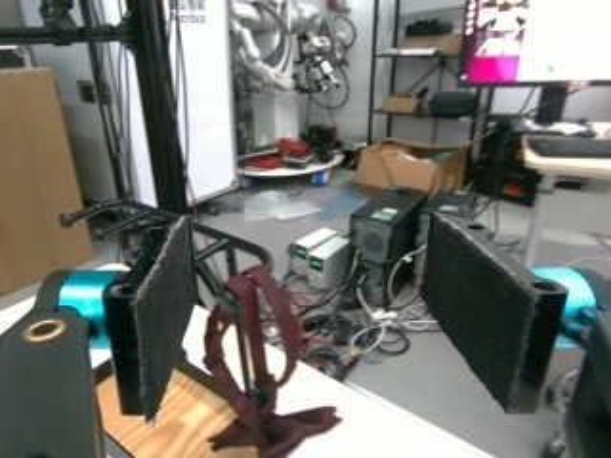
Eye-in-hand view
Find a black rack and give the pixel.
(149, 216)
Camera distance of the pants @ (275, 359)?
Not in this picture
